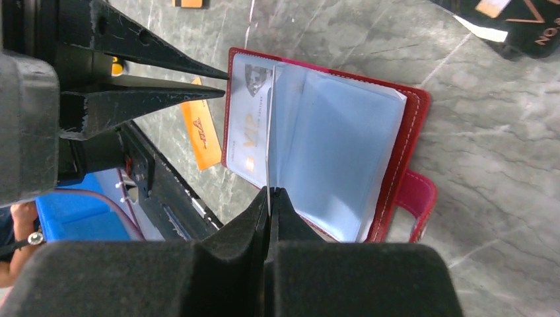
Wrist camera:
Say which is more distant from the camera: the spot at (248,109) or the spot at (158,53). spot at (248,109)
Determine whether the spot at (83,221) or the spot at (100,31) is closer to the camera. spot at (100,31)
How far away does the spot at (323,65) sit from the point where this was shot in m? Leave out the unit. 0.175
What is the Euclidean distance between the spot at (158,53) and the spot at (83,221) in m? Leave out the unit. 0.553
